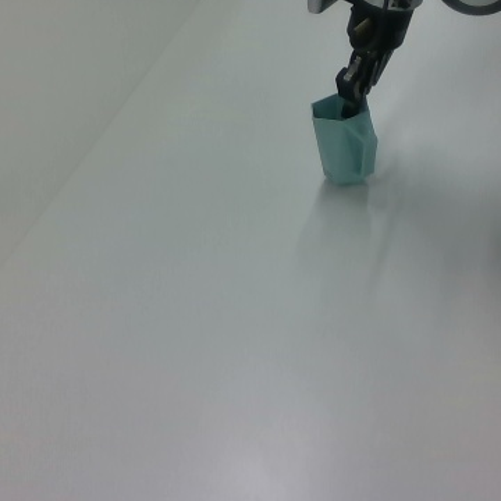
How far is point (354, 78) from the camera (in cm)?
107.8
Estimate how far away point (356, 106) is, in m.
1.16
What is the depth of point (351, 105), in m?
1.16
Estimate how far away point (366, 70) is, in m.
1.11
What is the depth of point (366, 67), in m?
1.10
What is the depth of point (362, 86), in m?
1.13
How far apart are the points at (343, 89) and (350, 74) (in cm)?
4.6
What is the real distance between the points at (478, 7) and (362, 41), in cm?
18.6
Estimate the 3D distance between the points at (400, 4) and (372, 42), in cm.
6.4
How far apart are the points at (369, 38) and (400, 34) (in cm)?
3.8
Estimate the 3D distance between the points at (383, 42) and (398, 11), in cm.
4.2
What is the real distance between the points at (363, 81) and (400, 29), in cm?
9.1
